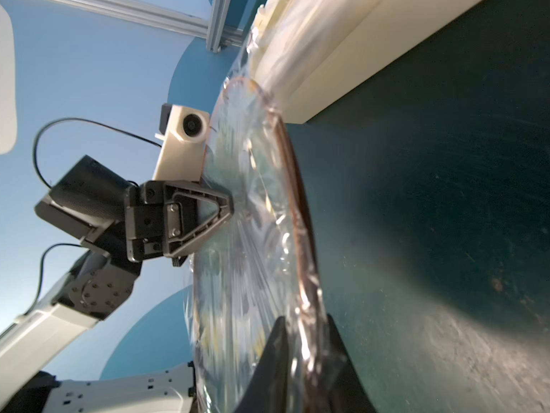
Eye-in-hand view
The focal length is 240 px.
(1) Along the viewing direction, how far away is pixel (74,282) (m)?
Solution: 0.287 m
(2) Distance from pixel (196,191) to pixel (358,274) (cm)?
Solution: 16.3 cm
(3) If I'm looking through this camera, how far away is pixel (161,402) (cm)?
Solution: 41.7 cm
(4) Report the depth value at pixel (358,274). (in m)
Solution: 0.223 m
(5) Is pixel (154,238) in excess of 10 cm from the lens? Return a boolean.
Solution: True
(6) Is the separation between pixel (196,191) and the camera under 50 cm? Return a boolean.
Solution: True
